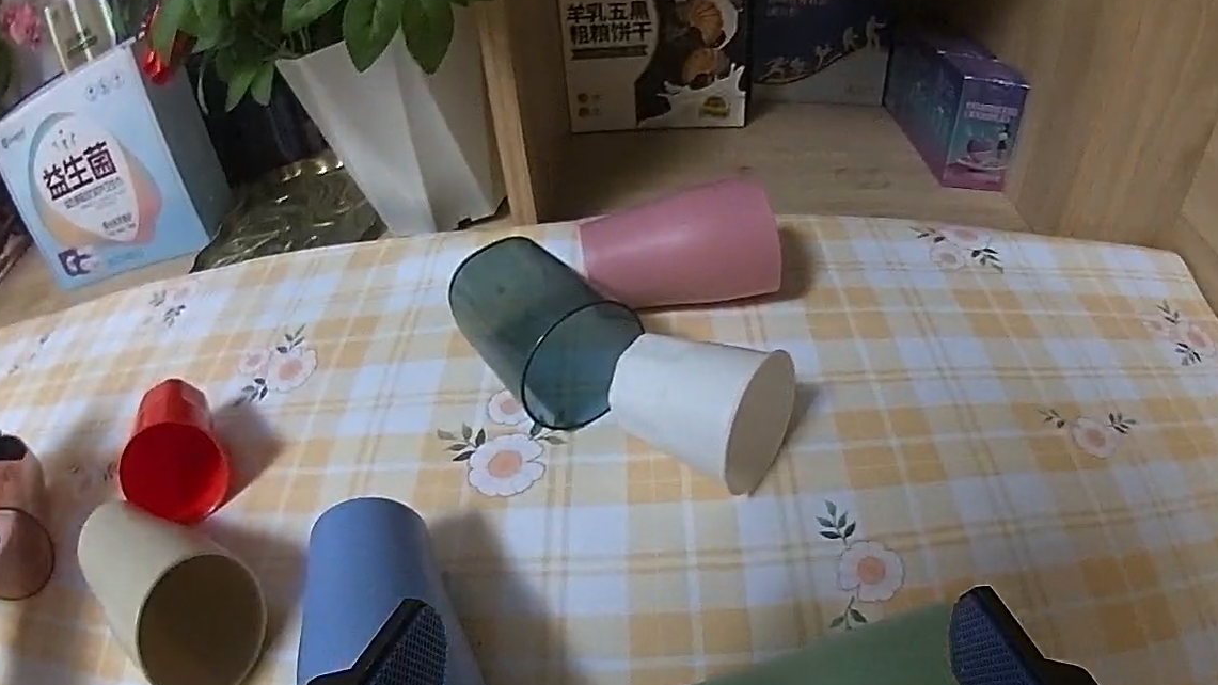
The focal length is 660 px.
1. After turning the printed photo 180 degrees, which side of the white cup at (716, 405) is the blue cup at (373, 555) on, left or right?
right
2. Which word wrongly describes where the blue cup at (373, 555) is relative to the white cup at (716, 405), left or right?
right
